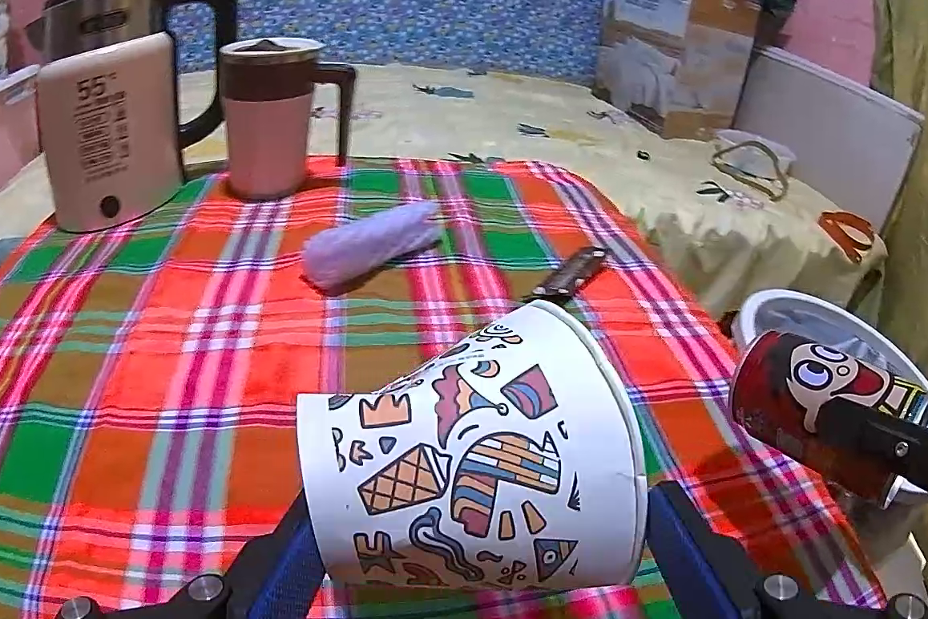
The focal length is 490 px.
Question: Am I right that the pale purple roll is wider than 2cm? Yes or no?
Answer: Yes.

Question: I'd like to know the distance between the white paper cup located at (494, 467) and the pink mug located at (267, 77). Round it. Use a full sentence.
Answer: Measured point to point, the white paper cup located at (494, 467) and the pink mug located at (267, 77) are 37cm apart.

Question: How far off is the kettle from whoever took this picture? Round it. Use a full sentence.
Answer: The camera depth at the kettle is 28cm.

